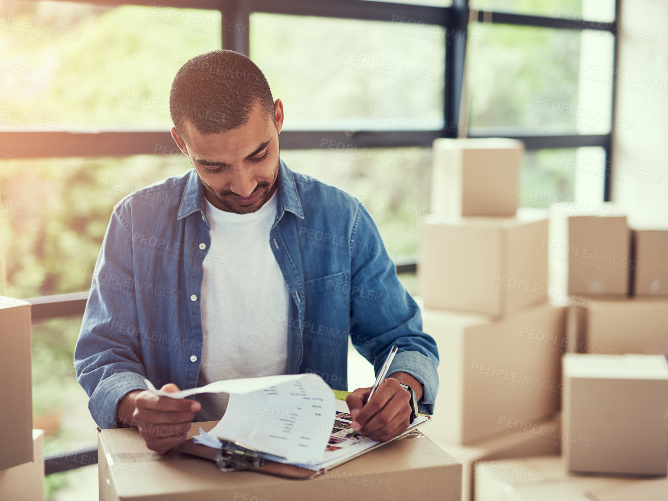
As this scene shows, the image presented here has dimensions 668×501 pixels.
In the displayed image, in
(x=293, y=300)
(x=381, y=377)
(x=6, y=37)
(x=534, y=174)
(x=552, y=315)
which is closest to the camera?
(x=381, y=377)

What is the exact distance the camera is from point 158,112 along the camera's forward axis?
209 cm

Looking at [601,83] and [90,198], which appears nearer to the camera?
[90,198]

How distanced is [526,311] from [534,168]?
1.07m

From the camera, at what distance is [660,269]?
2347mm

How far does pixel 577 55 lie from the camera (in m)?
3.16

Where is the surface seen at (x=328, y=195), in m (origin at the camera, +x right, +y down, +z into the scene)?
(-0.01, -0.12, 1.32)

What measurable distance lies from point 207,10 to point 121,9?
28 centimetres

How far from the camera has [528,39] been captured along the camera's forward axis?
2947 mm

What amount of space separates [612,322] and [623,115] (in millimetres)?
1312

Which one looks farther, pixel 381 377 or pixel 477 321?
pixel 477 321

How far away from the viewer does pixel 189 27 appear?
6.75 feet

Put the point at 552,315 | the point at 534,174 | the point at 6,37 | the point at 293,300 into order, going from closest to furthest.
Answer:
the point at 293,300
the point at 6,37
the point at 552,315
the point at 534,174

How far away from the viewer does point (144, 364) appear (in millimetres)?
1214

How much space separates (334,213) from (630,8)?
247 centimetres

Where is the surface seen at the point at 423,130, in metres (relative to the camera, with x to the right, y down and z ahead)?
(0.39, -0.52, 2.59)

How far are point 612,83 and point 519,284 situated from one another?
1536 millimetres

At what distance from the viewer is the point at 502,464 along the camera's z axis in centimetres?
205

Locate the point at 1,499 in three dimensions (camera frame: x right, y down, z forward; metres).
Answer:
(-0.61, 0.46, 1.12)

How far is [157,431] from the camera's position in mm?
812

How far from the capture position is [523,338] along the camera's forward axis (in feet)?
7.27

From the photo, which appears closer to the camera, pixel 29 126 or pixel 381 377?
pixel 381 377

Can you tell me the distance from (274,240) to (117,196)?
103 centimetres
